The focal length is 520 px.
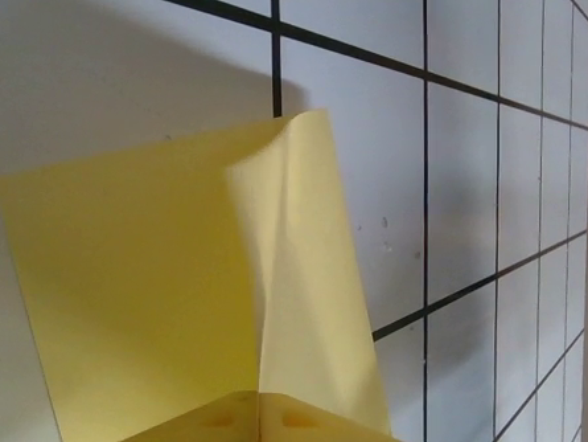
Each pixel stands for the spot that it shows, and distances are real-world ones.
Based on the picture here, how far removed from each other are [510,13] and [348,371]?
0.25 m

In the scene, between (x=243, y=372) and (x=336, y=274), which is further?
(x=336, y=274)

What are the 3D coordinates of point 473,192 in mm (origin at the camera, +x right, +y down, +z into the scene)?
(91, -14, 275)

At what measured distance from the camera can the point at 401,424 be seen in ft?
0.71

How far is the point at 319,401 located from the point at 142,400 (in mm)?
70

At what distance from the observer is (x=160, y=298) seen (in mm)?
111

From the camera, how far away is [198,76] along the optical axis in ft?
0.40

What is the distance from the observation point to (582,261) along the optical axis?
531mm

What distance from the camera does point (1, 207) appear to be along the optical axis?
8.6 cm

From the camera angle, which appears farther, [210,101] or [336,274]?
[336,274]

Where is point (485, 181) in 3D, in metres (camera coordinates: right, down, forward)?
(0.102, -0.021, 0.290)

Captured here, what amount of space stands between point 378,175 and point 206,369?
0.334 ft

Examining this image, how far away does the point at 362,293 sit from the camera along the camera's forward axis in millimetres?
183

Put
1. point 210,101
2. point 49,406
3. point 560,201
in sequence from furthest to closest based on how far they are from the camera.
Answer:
point 560,201 > point 210,101 > point 49,406

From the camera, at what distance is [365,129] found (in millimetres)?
185

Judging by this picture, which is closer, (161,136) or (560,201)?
(161,136)

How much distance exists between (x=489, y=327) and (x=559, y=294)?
0.610ft

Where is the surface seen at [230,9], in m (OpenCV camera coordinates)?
(-0.016, -0.053, 0.130)

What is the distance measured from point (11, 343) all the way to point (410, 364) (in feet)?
0.56

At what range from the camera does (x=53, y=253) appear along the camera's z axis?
0.09m

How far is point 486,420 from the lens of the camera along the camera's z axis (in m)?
0.31

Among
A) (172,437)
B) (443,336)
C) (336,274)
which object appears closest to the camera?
(172,437)

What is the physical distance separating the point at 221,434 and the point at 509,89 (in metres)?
0.30
